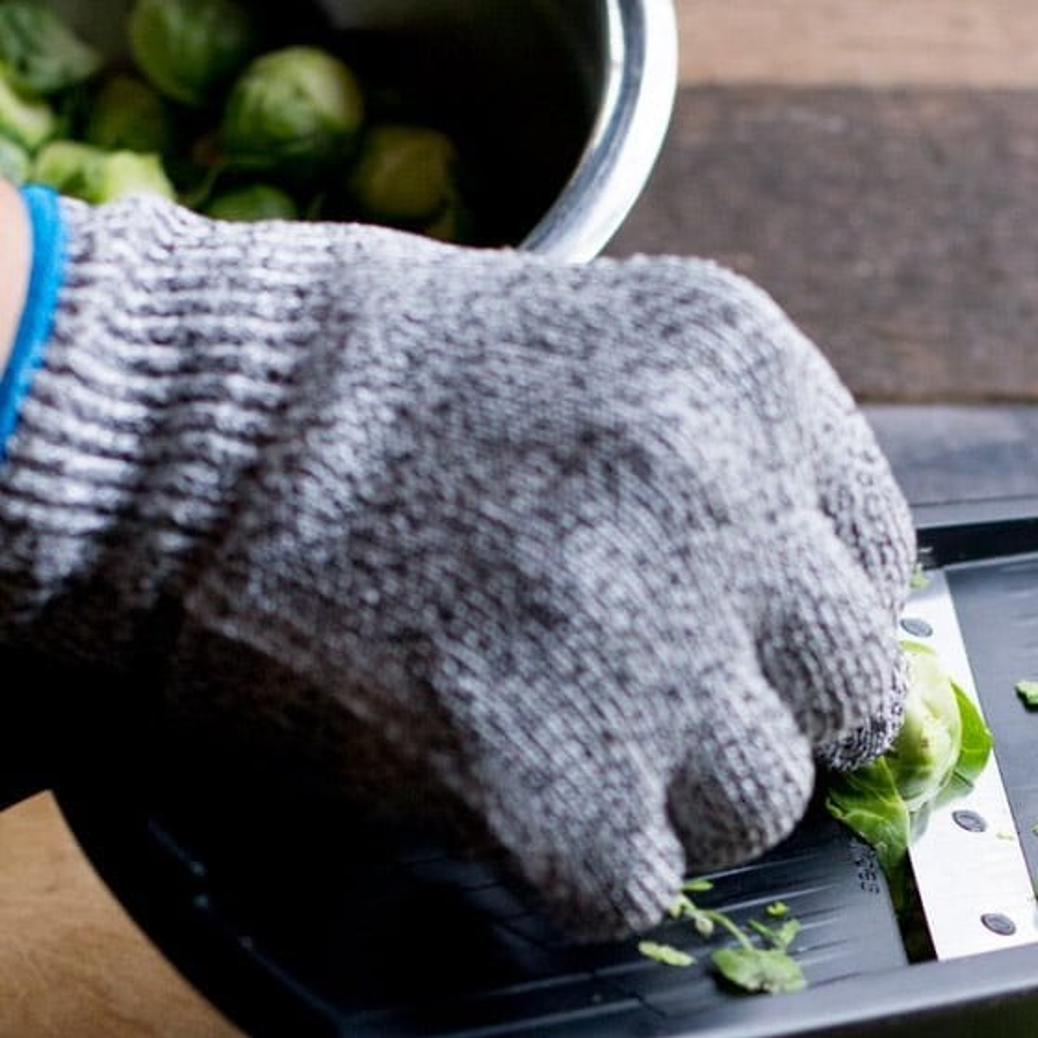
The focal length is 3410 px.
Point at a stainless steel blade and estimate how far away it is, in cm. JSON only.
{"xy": [973, 825], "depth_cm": 65.6}
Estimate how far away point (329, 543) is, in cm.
57.3
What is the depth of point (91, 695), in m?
0.62
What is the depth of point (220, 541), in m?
0.58
